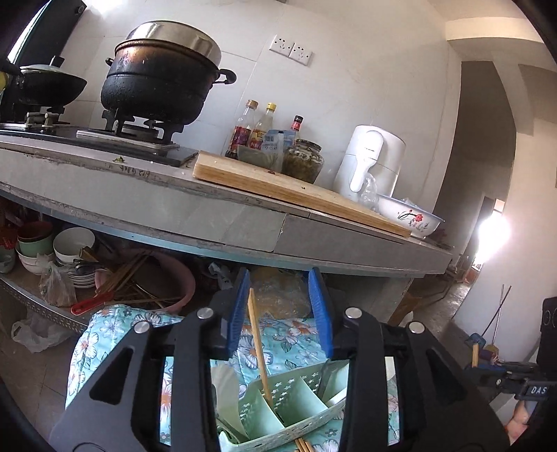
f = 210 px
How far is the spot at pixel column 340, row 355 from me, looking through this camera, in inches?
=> 2.5 in
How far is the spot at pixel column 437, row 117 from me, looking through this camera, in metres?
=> 1.023 m
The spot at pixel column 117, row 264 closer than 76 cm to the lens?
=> yes
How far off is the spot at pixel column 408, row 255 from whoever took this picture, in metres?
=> 0.406 m
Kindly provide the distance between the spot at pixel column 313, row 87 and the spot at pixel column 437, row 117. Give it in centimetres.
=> 97.4 cm
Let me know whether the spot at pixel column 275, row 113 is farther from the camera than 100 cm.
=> no
